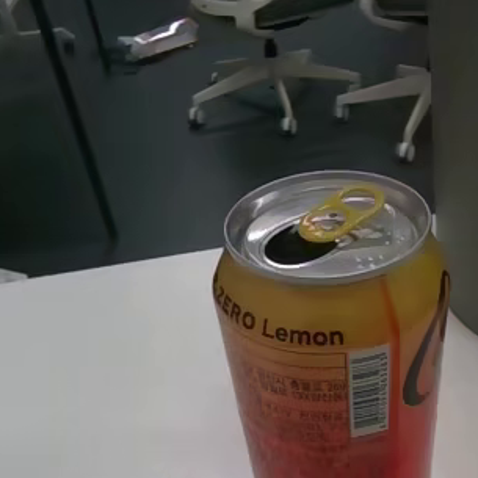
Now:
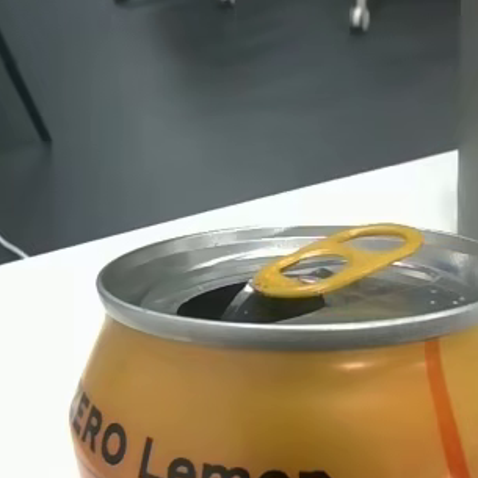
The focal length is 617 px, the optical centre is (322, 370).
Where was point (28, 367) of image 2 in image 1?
[68, 346]
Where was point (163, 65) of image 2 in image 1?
[226, 180]
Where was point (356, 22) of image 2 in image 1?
[402, 154]
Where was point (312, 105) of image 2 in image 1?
hidden
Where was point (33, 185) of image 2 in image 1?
hidden
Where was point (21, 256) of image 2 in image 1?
hidden
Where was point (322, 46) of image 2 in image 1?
[369, 172]
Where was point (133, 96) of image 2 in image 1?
[196, 204]
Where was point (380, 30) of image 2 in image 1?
[423, 162]
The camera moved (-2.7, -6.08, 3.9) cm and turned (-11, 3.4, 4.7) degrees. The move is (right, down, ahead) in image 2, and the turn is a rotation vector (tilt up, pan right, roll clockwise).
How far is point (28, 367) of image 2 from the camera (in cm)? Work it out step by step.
Same point in image 1: (68, 346)
Lens distortion: small
With the camera's turn undone = (68, 346) rotated by (11, -3.4, -4.7) degrees = (11, 247)
Shift in y = 247 - 367 = -120 px
Pixels from centre = 247 - 370 = -123 px
Depth = (focal length * move down - pixels from centre * move ahead) / shift = (617 * (-6.08) - (-123) * 3.9) / (-120) = (-3751.36 - (-479.7)) / (-120) = -3271.66 / (-120) = 27.3 cm
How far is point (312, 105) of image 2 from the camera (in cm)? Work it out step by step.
Same point in image 1: hidden, so can't triangulate
Depth by eye ~ 156.7 cm
